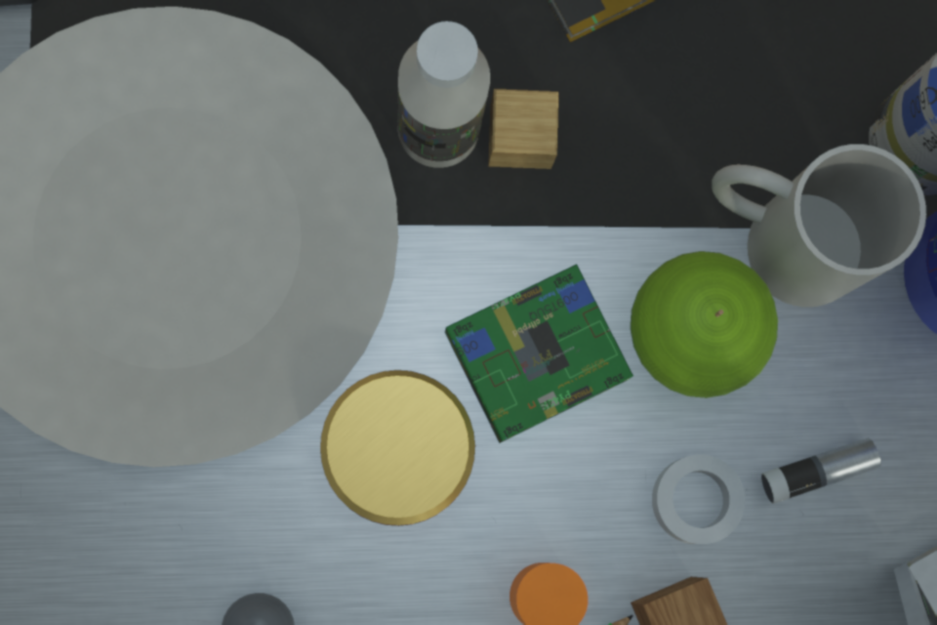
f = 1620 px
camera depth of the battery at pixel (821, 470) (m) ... 0.907
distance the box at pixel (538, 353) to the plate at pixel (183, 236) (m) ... 0.213
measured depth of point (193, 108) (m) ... 0.933
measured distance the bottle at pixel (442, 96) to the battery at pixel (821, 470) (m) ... 0.302
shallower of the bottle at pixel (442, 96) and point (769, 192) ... bottle at pixel (442, 96)
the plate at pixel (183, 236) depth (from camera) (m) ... 0.923
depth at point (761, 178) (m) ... 0.849
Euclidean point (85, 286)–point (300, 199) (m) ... 0.131
